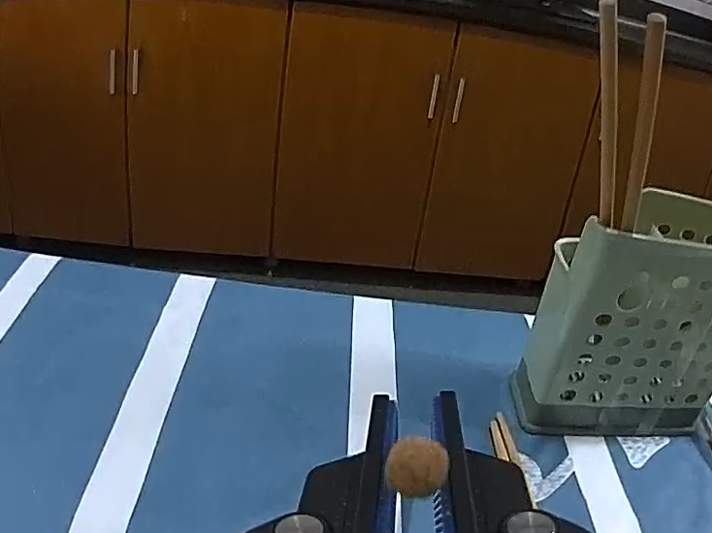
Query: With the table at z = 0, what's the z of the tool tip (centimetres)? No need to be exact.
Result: 16 cm
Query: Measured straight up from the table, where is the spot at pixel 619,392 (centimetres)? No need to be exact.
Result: 4 cm
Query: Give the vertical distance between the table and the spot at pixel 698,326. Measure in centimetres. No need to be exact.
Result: 9 cm
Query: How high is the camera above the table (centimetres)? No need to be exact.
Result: 25 cm
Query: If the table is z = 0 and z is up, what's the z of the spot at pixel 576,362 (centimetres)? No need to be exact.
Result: 6 cm
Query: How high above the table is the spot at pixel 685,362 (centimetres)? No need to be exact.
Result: 6 cm
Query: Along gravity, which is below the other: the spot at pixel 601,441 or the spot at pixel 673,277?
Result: The spot at pixel 601,441
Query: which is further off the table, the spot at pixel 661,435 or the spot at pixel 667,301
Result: The spot at pixel 667,301
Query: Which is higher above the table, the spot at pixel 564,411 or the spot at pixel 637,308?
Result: The spot at pixel 637,308
